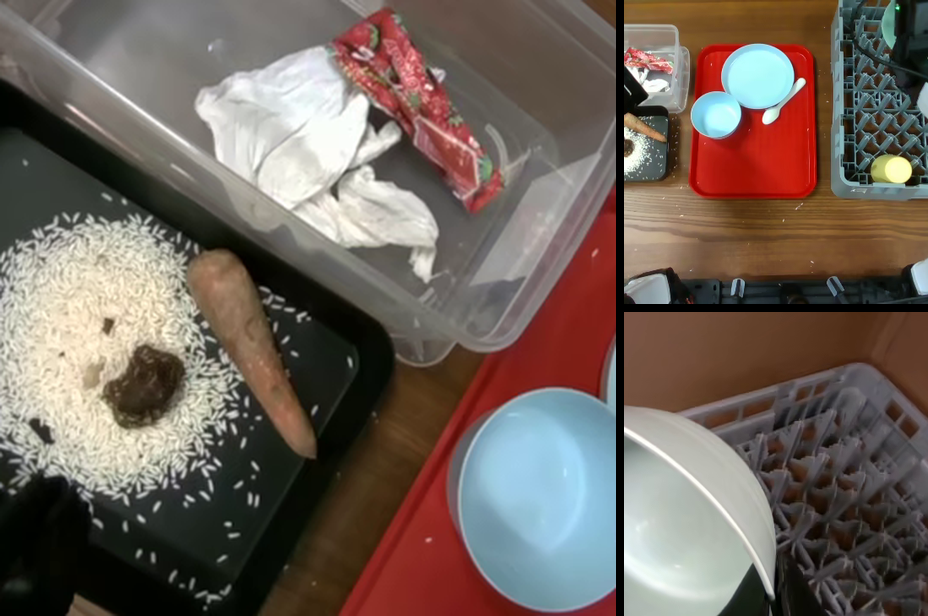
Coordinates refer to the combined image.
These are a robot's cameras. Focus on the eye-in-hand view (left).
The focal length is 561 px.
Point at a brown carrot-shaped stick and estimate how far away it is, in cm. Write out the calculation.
Pixel: (251, 348)
Endpoints: (201, 252), (316, 452)
Apparent size = sqrt((316 - 201)**2 + (452 - 252)**2) = 231 px
Real size ~ 12.6 cm
Depth = focal length * real size / apparent size = 561 * 12.6 / 231 = 30.6 cm
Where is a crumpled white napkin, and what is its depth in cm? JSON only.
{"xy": [302, 152], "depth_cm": 32.7}
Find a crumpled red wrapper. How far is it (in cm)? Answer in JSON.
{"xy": [427, 102], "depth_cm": 33.9}
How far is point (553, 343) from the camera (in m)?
0.368
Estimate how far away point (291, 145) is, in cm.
32.7
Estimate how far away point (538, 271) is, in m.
0.261
